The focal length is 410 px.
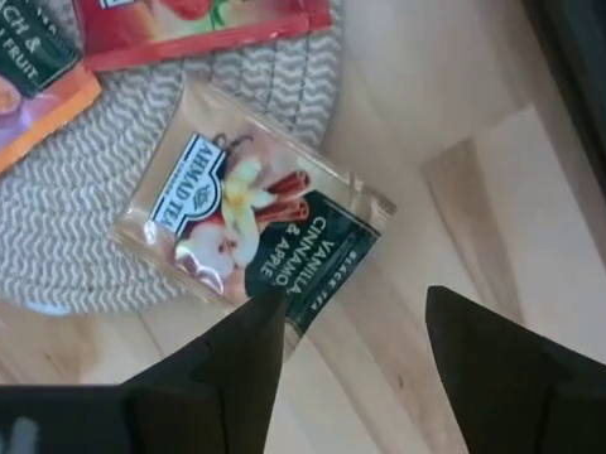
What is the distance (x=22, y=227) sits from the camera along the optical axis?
0.501 ft

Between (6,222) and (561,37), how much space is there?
19.4 cm

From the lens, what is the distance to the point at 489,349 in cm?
7.4

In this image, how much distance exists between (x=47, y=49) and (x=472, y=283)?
6.37 inches

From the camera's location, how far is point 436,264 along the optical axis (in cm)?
14.7

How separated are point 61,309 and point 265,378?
4.47 inches

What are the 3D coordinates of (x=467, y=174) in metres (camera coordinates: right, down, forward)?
(0.056, -0.018, 0.137)

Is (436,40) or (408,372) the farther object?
(408,372)

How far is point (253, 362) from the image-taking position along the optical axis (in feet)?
0.24

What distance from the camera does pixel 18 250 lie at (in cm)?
15.6

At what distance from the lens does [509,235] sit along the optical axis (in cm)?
14.1

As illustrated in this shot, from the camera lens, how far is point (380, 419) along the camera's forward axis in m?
0.17

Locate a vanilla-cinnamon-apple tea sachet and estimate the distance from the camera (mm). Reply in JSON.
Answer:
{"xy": [250, 217], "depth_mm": 133}

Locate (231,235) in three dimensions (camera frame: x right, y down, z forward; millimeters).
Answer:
(-23, 3, 135)

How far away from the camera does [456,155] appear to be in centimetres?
13.6

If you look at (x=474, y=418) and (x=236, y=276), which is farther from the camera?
(x=236, y=276)

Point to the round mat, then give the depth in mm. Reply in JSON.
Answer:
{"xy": [63, 240], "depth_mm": 152}

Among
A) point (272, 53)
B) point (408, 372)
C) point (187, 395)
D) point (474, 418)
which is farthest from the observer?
point (408, 372)

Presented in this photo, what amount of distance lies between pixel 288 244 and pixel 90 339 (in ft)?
0.34
